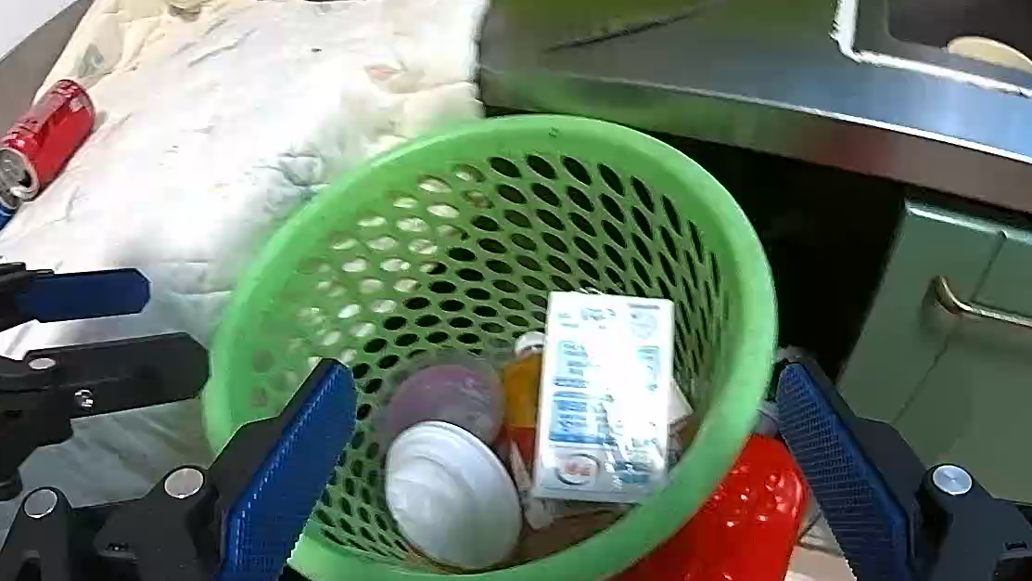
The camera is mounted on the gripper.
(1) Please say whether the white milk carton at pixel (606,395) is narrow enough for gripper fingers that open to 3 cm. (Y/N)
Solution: N
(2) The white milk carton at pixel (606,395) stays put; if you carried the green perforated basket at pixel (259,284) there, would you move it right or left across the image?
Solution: right
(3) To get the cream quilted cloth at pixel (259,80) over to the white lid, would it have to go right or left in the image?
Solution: right
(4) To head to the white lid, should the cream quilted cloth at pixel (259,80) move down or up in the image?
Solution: down
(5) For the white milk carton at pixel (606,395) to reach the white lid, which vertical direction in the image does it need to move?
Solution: down
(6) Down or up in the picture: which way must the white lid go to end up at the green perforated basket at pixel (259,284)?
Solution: up
